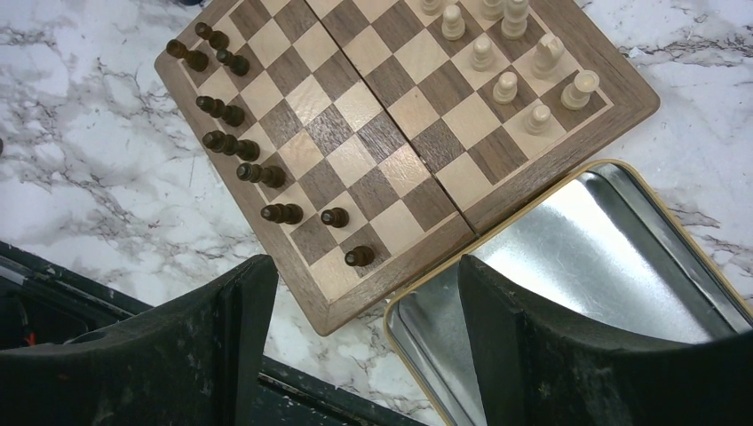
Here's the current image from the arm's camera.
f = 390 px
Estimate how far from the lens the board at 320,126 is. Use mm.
301
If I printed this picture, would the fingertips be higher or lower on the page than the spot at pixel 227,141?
lower
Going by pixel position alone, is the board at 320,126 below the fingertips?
no
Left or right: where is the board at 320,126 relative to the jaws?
left
